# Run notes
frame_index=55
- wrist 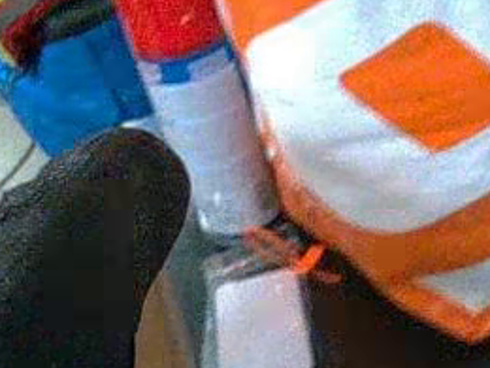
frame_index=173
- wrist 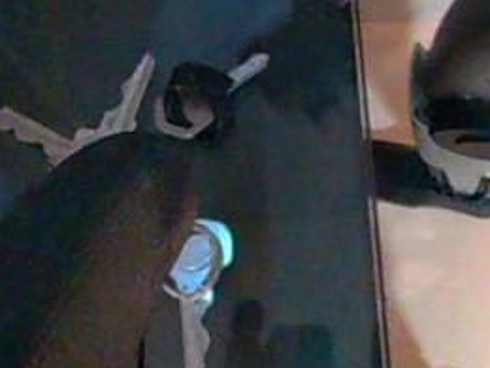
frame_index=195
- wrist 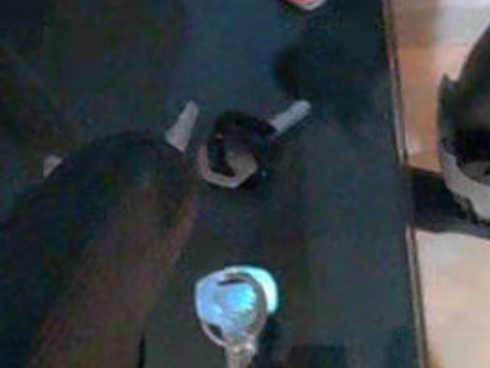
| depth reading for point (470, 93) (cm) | 52.3 |
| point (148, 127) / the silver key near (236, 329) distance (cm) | 8.1 |
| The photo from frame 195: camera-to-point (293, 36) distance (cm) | 29.7 |
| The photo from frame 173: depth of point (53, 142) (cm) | 27.8 |
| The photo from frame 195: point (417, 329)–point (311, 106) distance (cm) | 9.1 |
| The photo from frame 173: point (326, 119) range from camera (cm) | 28.2 |
